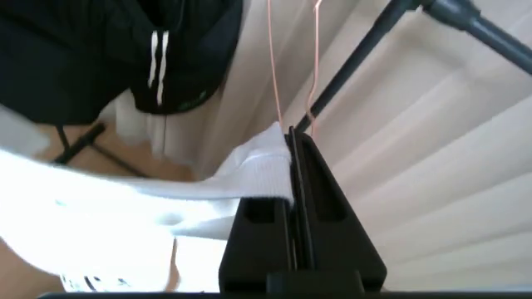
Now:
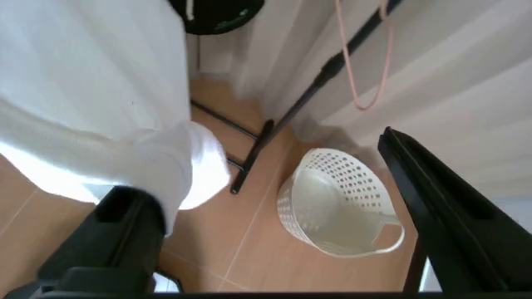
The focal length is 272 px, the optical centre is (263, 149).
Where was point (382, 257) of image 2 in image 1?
out of view
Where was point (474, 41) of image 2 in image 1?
[401, 134]
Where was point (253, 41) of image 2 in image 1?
[217, 129]
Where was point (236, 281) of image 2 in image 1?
out of view
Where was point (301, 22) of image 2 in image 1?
[259, 114]
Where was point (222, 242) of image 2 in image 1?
out of view
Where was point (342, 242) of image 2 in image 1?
out of view
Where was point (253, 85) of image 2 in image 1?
[217, 169]
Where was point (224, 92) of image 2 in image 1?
[188, 175]
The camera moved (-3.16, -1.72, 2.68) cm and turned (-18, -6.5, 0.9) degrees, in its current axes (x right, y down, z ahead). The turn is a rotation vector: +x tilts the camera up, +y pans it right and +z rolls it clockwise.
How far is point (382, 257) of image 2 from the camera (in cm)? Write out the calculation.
Same point in image 1: out of view, so can't triangulate
Depth: about 137.1 cm
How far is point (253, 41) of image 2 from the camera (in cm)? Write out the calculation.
Same point in image 1: (217, 129)
Lens distortion: small
With the camera's turn undone = (217, 129) rotated by (18, 6.5, -0.9) degrees = (245, 39)
Disparity in x = 245 - 253 = -8 px, too small to triangulate
Depth: about 93.4 cm
